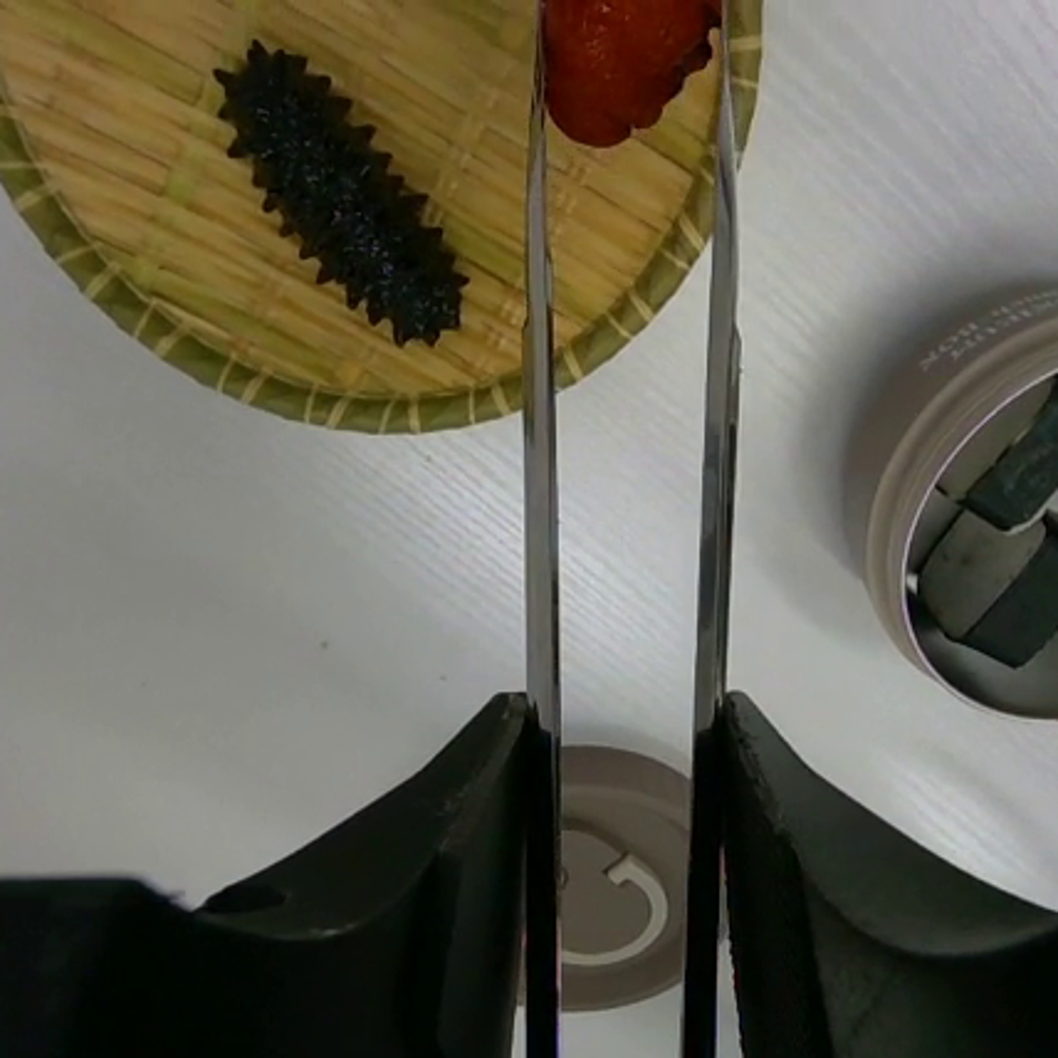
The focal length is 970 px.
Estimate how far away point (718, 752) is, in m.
0.120
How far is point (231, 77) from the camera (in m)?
0.216
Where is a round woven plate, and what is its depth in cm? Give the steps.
Position in the image: (92, 97)
Opposite edges: (21, 216), (522, 216)
Size in pixels = 522 - 21 = 501 px
Real size ≈ 11.7 cm
Distance from the camera = focal length * real size / size in pixels = 970 * 11.7 / 501 = 22.7 cm
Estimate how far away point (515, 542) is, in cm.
29.6
